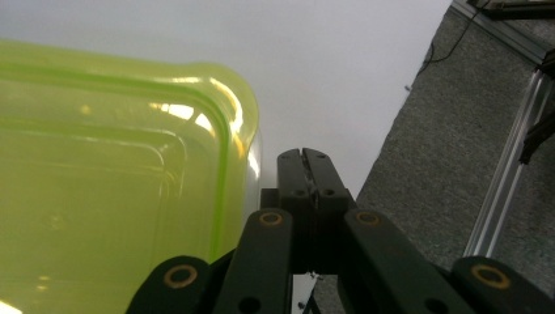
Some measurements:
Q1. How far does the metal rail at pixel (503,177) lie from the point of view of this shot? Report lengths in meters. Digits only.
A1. 0.930

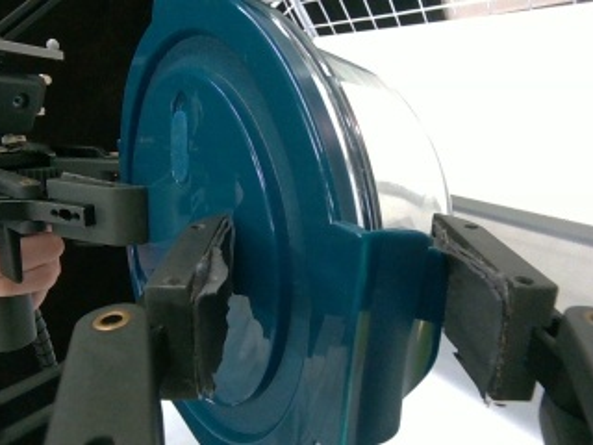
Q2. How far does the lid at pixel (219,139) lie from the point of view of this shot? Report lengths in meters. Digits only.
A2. 0.105

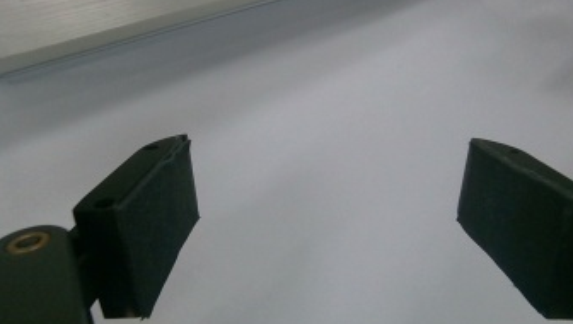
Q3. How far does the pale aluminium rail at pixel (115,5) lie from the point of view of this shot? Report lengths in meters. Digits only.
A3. 0.236

